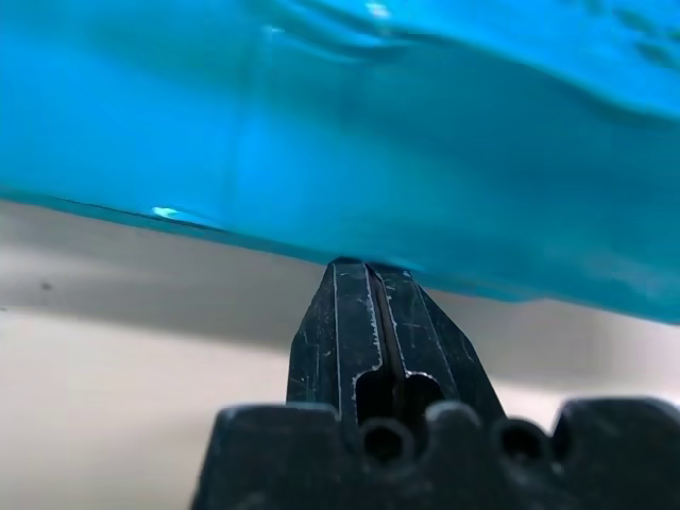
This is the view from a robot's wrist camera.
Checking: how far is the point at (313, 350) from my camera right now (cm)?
I'd estimate 6.9 cm.

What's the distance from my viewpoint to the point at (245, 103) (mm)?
71 mm or so.

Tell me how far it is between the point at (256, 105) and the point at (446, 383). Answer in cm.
~5.4 cm

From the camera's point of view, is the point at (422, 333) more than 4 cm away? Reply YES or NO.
YES.

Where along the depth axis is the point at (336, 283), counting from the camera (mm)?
It's about 79 mm away.

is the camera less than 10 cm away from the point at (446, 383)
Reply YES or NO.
YES.

